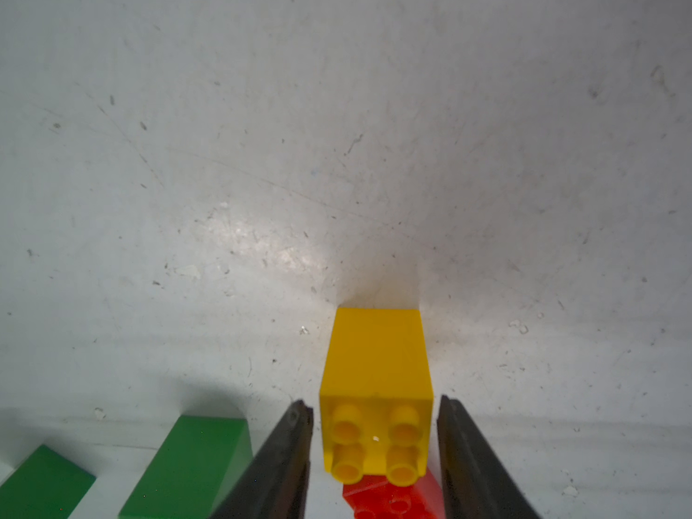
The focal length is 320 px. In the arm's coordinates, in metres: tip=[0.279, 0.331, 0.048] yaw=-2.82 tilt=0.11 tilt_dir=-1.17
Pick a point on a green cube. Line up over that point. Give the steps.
Green cube: pixel (202, 459)
Going straight down, the gripper lands at: (378, 418)
Error right in the image ~ -0.075 m
Error up in the image ~ -0.048 m
Image right, in the arm's axes = (cos(yaw), sin(yaw)) = (cos(-2.82), sin(-2.82)) = (-0.949, -0.316)
Image up, in the arm's axes = (-sin(yaw), cos(yaw)) = (0.316, -0.949)
Move = error right * image right + error up * image up = -0.075 * (-0.949, -0.316) + (-0.048) * (0.316, -0.949) = (0.056, 0.069) m
Target = tip + move = (0.279, 0.331) + (0.056, 0.069) = (0.335, 0.400) m
Distance to move = sqrt(0.056**2 + 0.069**2) = 0.089 m
Already lined up (within 0.02 m)? 0.089 >= 0.02, so no
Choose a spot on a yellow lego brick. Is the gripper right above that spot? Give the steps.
Yellow lego brick: pixel (376, 397)
Going straight down, the gripper lands at: (378, 418)
Error right in the image ~ -0.001 m
Error up in the image ~ 0.012 m
Image right, in the arm's axes = (cos(yaw), sin(yaw)) = (cos(-2.82), sin(-2.82)) = (-0.949, -0.316)
Image up, in the arm's axes = (-sin(yaw), cos(yaw)) = (0.316, -0.949)
Move = error right * image right + error up * image up = -0.001 * (-0.949, -0.316) + 0.012 * (0.316, -0.949) = (0.005, -0.011) m
Target = tip + move = (0.279, 0.331) + (0.005, -0.011) = (0.284, 0.320) m
Distance to move = sqrt(0.005**2 + (-0.011)**2) = 0.012 m
Lined up (within 0.02 m)? 0.012 < 0.02, so yes
